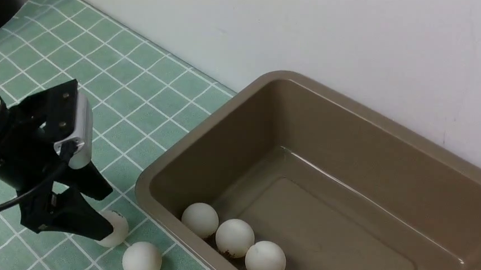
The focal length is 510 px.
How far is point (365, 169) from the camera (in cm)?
54.2
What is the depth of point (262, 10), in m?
0.538
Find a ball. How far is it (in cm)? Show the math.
Location: (264, 255)
Opposite edges: (244, 261), (285, 261)
Apparent size = 285 - 244 = 41 px
True size ≈ 4.1 cm
Distance = focal length · true size / apparent size = 510 · 4.1 / 41 = 51.0 cm
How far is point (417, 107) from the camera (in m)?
0.466
